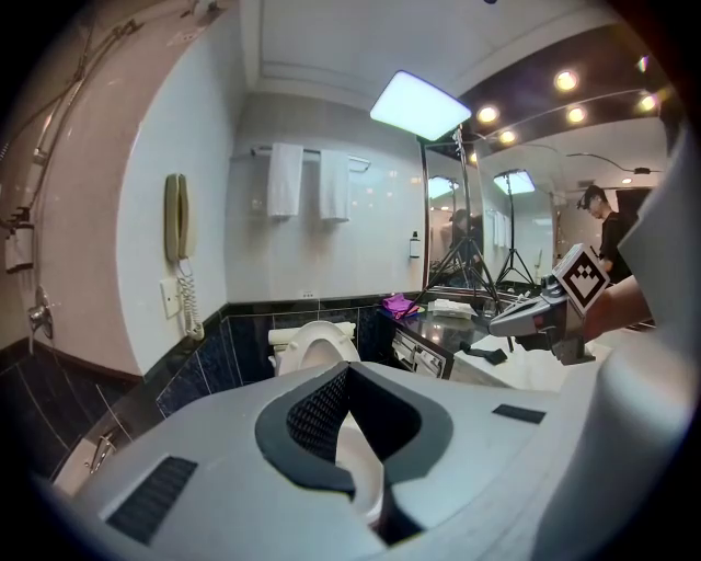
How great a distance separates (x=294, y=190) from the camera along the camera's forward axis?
651mm

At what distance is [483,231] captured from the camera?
2.937 feet

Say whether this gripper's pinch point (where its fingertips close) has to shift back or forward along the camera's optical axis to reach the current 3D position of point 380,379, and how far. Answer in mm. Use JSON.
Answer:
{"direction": "back", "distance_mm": 29}

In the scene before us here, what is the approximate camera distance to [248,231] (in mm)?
692

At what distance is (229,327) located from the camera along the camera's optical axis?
0.71m

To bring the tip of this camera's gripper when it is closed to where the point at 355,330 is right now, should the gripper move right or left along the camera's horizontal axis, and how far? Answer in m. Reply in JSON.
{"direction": "right", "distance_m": 0.043}

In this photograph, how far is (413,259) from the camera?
101.6 cm

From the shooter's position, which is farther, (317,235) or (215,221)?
(317,235)

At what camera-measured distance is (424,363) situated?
61.3 cm

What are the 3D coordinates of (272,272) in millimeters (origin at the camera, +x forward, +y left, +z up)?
(754, 357, 34)

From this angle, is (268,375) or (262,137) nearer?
(262,137)

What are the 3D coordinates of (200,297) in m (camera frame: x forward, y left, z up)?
(0.459, 0.499, -0.063)

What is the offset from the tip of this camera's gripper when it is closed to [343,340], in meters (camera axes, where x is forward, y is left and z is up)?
(0.589, 0.023, -0.214)

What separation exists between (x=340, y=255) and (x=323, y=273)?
0.12 m

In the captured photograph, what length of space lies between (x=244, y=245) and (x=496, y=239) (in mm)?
1567

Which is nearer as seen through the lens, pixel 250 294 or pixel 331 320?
pixel 250 294

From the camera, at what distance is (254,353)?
768mm

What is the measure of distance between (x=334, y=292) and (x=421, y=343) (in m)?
0.49

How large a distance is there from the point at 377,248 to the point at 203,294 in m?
0.84

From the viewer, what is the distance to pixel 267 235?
0.72 m

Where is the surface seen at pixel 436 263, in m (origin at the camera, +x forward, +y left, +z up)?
(1.066, -0.623, 0.110)

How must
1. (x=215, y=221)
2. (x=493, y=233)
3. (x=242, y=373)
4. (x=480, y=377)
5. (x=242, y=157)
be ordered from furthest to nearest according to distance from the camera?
(x=493, y=233) > (x=242, y=373) > (x=242, y=157) > (x=215, y=221) > (x=480, y=377)

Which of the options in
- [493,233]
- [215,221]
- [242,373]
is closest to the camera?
[215,221]

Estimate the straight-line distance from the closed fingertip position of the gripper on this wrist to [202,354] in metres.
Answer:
0.61

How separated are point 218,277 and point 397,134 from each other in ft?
4.40

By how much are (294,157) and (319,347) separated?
85.7 cm

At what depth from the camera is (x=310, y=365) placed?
65.4 cm
